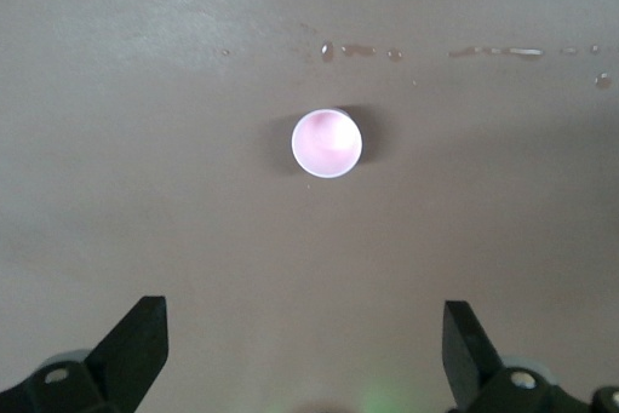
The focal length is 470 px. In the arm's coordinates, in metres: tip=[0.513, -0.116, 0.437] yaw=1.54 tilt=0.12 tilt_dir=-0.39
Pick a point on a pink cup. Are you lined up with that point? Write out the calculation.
Pink cup: at (325, 137)
Where the gripper would land: (342, 130)
Gap right in the picture ≈ -0.022 m
Gap up in the picture ≈ -0.010 m
Picture right, in the arm's axes = (cos(yaw), sin(yaw)) = (cos(1.54), sin(1.54)) = (0.031, 1.000)
Picture up, in the arm's axes = (-sin(yaw), cos(yaw)) = (-1.000, 0.031)
Move = gap right × picture right + gap up × picture up = -0.022 × (0.031, 1.000) + (-0.010) × (-1.000, 0.031) = (0.009, -0.022) m
New position = tip + move = (0.513, -0.116) + (0.009, -0.022) = (0.522, -0.138) m
Distance to move = √(0.009² + (-0.022)²) = 0.024 m
Lined up (within 0.02 m)? 0.024 ≥ 0.02, so no
